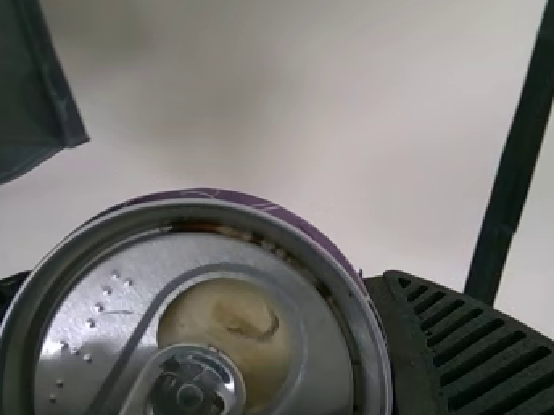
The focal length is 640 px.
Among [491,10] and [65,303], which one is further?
[491,10]

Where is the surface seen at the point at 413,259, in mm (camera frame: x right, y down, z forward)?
(73, 28, 341)

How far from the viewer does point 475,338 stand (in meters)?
0.095

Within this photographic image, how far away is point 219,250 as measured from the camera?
0.086m

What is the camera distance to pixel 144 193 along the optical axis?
33.5 cm

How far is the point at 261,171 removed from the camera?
1.112 ft

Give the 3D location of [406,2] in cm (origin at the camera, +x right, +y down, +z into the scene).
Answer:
(7.0, -11.0, 35.1)

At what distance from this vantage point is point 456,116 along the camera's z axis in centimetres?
34.8

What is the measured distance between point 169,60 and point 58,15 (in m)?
0.064

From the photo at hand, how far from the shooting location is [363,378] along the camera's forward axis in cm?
8.5

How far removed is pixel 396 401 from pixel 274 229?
28 mm

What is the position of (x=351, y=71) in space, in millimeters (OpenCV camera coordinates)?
(40, -72, 346)

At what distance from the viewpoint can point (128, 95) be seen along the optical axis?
0.337 meters

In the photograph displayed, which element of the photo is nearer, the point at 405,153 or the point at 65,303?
the point at 65,303

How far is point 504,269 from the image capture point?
344 mm

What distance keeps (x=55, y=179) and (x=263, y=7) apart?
0.144m

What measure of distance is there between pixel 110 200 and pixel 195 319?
0.853 feet

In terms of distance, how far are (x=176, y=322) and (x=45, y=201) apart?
0.269m

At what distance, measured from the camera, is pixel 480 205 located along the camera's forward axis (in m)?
0.345

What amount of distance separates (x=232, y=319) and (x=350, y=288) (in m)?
0.016

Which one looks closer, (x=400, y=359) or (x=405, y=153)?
(x=400, y=359)
